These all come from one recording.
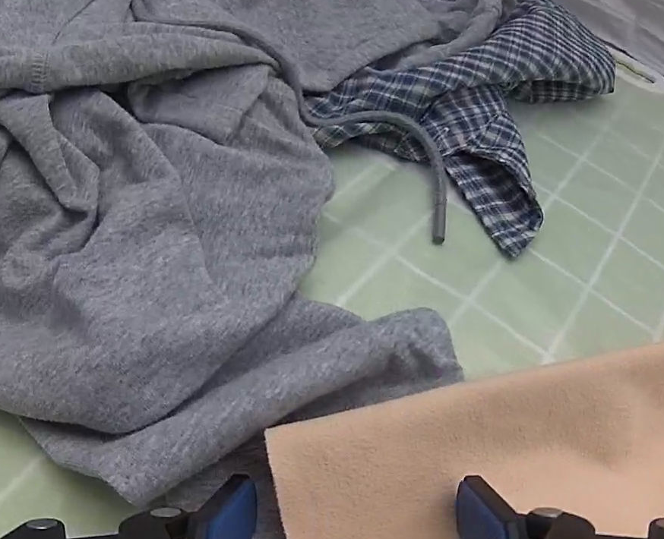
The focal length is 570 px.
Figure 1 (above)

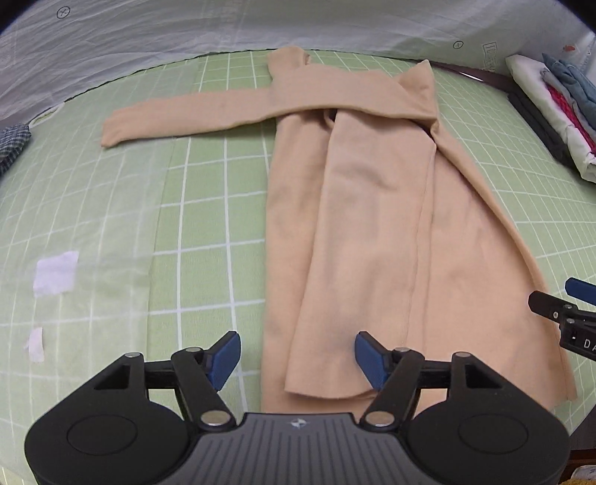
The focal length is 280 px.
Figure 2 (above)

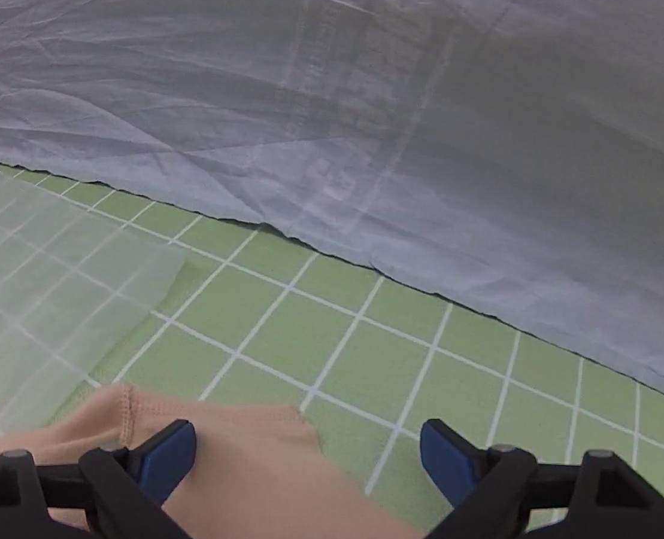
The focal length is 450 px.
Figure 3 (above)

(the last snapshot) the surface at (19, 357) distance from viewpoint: 6.9 inches
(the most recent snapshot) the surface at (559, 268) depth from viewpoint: 8.5 inches
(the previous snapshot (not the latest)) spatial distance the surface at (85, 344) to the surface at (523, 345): 14.3 inches
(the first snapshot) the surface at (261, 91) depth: 9.3 inches
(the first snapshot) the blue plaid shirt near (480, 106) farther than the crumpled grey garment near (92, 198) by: 3.3 inches
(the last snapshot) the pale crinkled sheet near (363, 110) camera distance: 8.9 inches
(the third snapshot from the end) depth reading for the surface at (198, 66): 8.8 inches
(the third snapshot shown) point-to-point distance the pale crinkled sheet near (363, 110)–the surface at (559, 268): 5.2 inches
